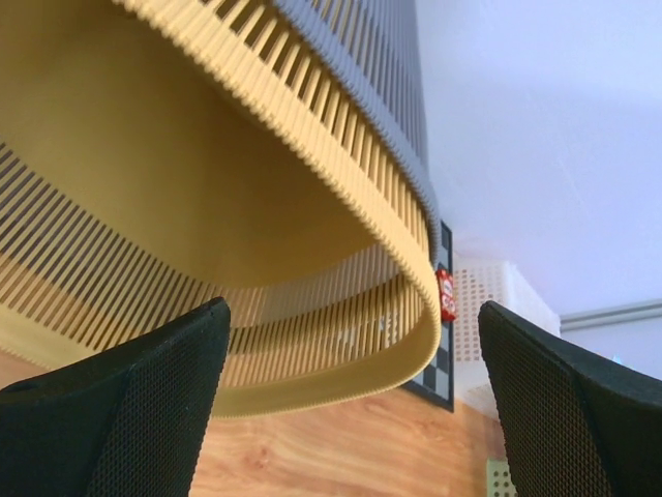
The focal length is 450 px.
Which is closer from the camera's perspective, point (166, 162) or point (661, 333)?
point (166, 162)

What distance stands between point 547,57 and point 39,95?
495 mm

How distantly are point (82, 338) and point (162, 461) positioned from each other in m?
0.231

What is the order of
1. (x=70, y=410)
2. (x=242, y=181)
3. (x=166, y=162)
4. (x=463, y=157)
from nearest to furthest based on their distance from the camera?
(x=70, y=410)
(x=166, y=162)
(x=242, y=181)
(x=463, y=157)

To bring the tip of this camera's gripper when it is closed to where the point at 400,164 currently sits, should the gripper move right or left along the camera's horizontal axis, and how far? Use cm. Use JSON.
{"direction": "right", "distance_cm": 2.1}

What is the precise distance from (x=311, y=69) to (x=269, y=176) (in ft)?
0.882

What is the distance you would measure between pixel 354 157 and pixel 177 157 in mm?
279

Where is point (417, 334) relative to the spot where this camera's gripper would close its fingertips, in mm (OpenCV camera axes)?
(33, 20, 57)

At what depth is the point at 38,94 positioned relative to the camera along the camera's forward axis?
292 millimetres

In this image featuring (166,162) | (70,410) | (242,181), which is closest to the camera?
(70,410)

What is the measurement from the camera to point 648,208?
2.204 ft

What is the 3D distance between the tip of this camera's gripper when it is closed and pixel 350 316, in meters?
0.129

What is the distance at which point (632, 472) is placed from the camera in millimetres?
64

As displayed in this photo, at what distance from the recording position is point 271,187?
0.413 meters

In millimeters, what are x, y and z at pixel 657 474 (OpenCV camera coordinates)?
(46, 32, 59)

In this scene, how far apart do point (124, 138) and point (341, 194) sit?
0.279 m

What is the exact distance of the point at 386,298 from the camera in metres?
0.255

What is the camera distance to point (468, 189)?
2.295ft

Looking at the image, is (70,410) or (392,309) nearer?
(70,410)

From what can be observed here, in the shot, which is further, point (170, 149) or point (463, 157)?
point (463, 157)

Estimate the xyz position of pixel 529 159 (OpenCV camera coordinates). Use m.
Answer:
(0.286, -0.128, 0.630)

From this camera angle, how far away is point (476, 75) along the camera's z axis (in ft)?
1.746

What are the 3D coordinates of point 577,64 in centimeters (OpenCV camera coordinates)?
(28.5, -21.2, 49.9)

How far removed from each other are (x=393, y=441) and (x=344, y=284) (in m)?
0.322

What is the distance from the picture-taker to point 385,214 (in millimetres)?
152

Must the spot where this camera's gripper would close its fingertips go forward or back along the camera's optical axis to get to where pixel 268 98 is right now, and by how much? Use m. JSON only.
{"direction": "back", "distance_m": 0.027}

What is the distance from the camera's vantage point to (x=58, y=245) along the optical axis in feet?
0.985
